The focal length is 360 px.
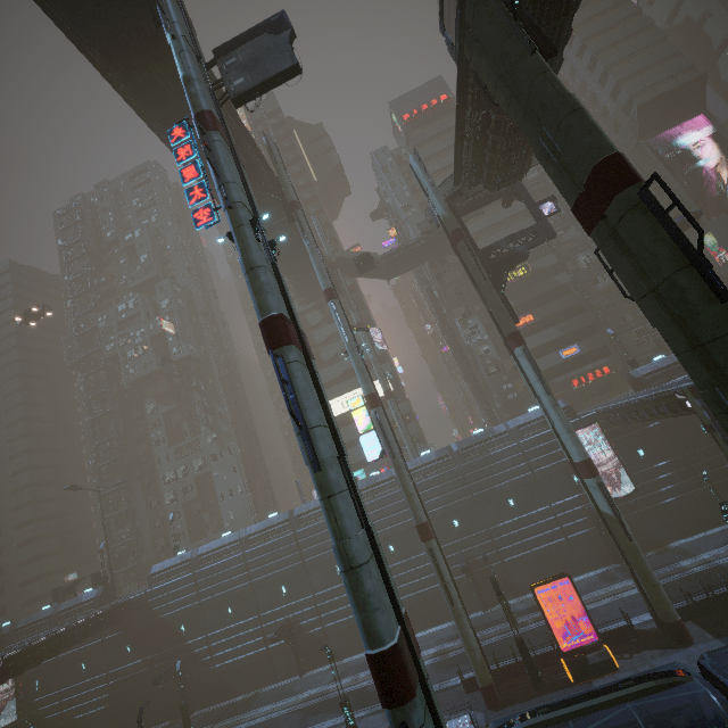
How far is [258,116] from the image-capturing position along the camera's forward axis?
6700 centimetres

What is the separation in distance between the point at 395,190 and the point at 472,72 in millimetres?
41182

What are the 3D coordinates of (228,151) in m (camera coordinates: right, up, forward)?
(-5.04, 7.87, 13.50)

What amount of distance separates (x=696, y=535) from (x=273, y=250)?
39.8 meters

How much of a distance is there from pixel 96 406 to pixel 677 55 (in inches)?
3925

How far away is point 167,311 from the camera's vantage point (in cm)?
6038

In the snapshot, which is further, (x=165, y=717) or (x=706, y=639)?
(x=165, y=717)

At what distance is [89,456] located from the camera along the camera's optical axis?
6106cm

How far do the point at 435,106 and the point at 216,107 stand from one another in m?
53.3

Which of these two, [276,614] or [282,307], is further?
[276,614]

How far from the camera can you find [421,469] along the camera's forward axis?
36.4 meters

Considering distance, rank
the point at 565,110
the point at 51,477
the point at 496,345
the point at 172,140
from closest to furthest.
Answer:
the point at 565,110 < the point at 172,140 < the point at 496,345 < the point at 51,477

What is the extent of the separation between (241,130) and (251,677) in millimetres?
49094

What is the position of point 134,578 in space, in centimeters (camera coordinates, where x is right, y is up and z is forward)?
(-3497, -3271, 5553)

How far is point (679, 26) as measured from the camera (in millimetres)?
66188

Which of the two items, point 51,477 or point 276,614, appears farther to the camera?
point 51,477

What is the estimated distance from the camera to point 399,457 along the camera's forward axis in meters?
24.4

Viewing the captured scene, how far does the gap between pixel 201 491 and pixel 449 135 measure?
6687cm

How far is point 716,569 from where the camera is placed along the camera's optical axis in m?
24.7

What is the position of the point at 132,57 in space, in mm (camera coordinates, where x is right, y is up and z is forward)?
(-13782, 18252, 21672)

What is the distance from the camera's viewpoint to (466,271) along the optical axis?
2748cm

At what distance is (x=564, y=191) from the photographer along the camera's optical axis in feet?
38.7

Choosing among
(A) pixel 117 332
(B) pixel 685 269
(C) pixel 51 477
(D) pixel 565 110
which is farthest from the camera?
(C) pixel 51 477
